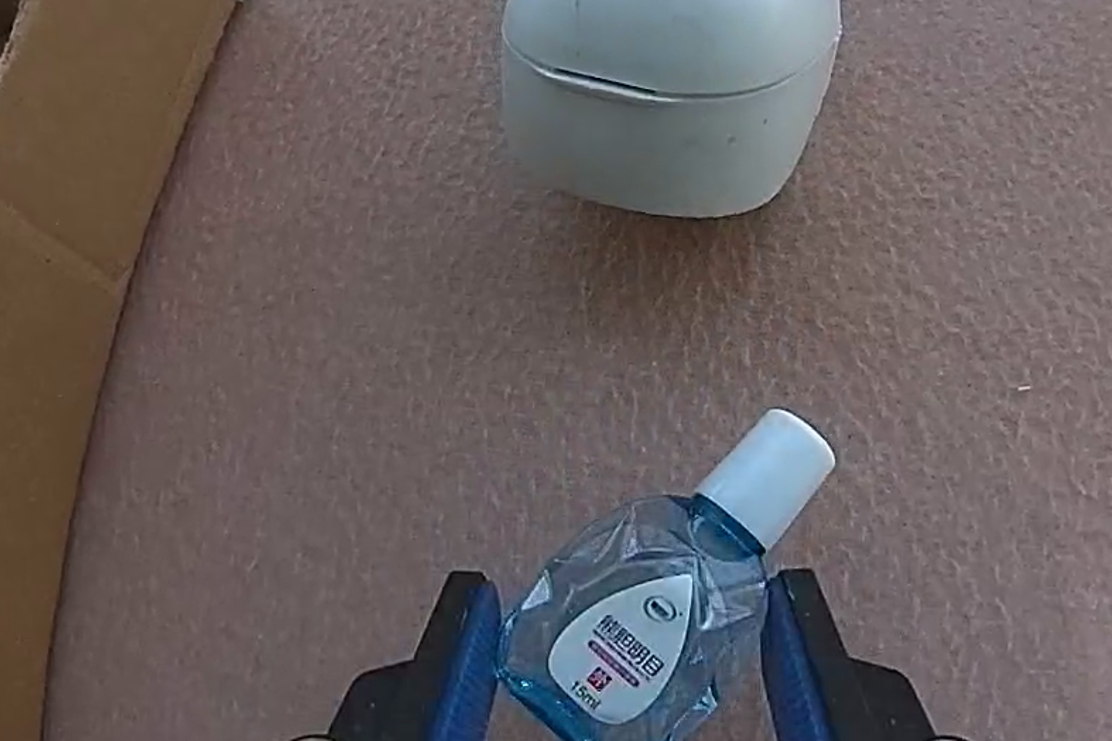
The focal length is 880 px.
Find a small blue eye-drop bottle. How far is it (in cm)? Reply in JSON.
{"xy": [635, 628], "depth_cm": 11.1}
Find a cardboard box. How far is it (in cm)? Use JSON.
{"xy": [6, 61], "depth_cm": 13.1}
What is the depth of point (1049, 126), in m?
0.165
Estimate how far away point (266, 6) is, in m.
0.211
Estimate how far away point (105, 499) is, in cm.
16.9
